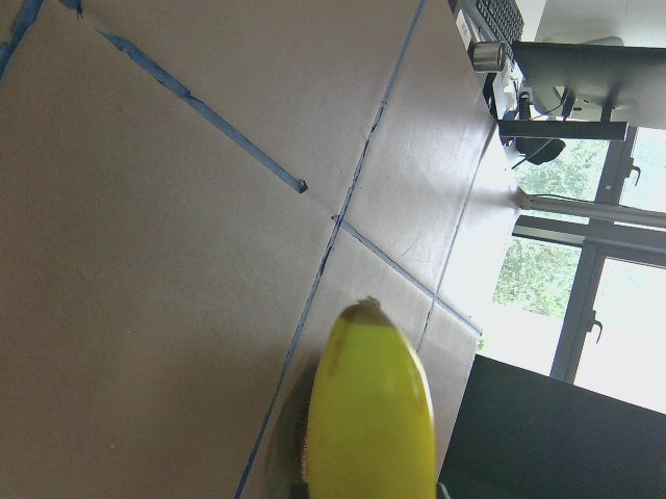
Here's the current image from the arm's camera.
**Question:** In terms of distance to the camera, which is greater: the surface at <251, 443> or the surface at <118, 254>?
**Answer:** The surface at <251, 443>.

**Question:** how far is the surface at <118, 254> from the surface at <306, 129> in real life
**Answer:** 250 mm.

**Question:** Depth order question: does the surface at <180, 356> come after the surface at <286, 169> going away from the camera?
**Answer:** No.

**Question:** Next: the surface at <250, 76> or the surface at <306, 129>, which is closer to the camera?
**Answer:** The surface at <250, 76>.

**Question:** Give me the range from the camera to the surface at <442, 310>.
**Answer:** 1006 mm.

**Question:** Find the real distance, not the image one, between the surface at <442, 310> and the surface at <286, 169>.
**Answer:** 597 mm.

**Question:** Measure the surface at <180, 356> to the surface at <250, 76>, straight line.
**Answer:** 270 mm.

